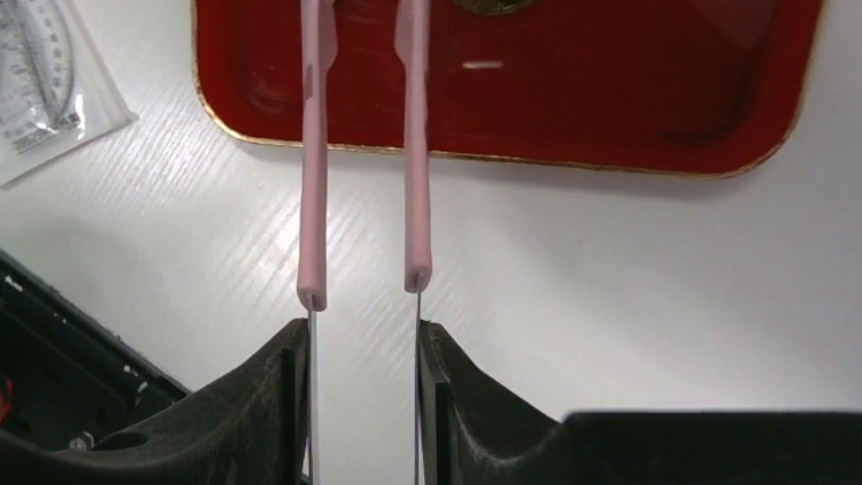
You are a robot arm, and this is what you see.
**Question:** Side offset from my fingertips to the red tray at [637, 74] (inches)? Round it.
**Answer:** Right by 4 inches.

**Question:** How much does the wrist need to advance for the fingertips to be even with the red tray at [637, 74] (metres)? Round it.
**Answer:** Approx. 0.13 metres.

